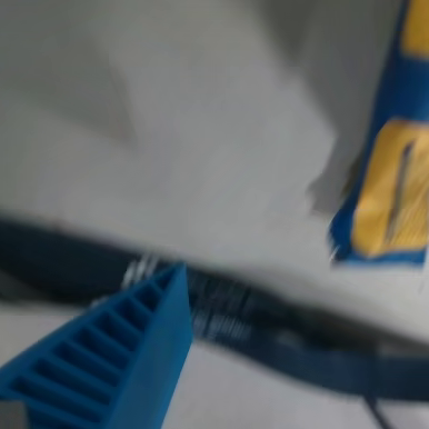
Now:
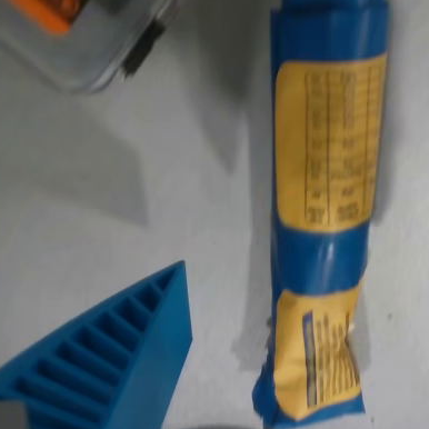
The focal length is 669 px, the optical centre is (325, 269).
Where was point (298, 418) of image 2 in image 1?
[370, 255]
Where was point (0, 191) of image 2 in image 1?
out of view
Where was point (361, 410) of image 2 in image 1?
[421, 265]
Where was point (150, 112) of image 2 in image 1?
out of view
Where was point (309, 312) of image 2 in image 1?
[411, 143]
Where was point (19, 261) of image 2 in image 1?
[126, 59]
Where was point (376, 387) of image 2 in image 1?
out of view
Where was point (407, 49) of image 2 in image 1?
out of view
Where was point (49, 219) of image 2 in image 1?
[165, 20]
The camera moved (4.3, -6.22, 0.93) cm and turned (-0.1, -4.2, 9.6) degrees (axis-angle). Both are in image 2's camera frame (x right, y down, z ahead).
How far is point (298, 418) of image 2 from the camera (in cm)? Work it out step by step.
Same point in image 1: (370, 255)
Lens distortion: small
Without the rotation = (370, 255) rotated by (0.1, 4.2, -9.6) degrees = (416, 242)
Shift in y = 242 - 418 = -176 px
Pixels from centre = 242 - 269 = -27 px
Depth = (focal length * move down - pixels from centre * move ahead) / shift = (669 * (-6.22) - (-27) * 0.93) / (-176) = (-4161.18 - (-25.11)) / (-176) = -4136.07 / (-176) = 23.5 cm
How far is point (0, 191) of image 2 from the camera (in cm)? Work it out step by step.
Same point in image 1: out of view, so can't triangulate
Estimated depth ≈ 23.1 cm
